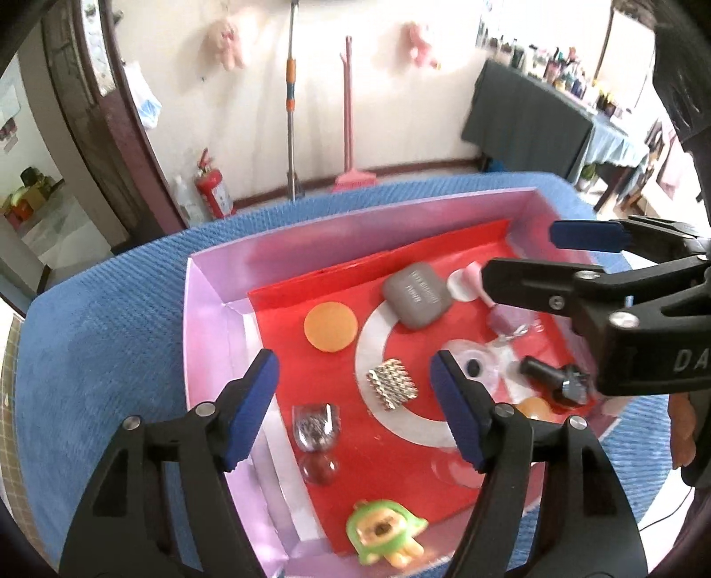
Input: Estimate the distance from the camera to the dark-draped table at pixel (525,120). Report lengths in meters. Just the number.
Output: 0.885
Input: Quick one: depth of the grey eyeshadow case at pixel (418,298) (meters)? Just the number.
Output: 0.204
Input: Which of the spot at pixel (364,124) and the lilac box at pixel (209,311) is at the front, depth-wise?
Output: lilac box at pixel (209,311)
Input: is the silver bead block at pixel (392,383) further away than 0.3 m from cam
Output: no
Input: Say the depth of the spot at pixel (326,502). Report lengths in meters. Just the number.
Output: 0.140
Input: Tell me the distance from the viewpoint to the spot at pixel (489,146). Report lengths in meters. Just the number.
Output: 1.176
Input: is the spot at pixel (285,247) closer than 0.08 m to the camera
Output: no
Input: How far into the scene is the spot at pixel (374,486), counting from the camera (meters)? Just the number.
Output: 0.147
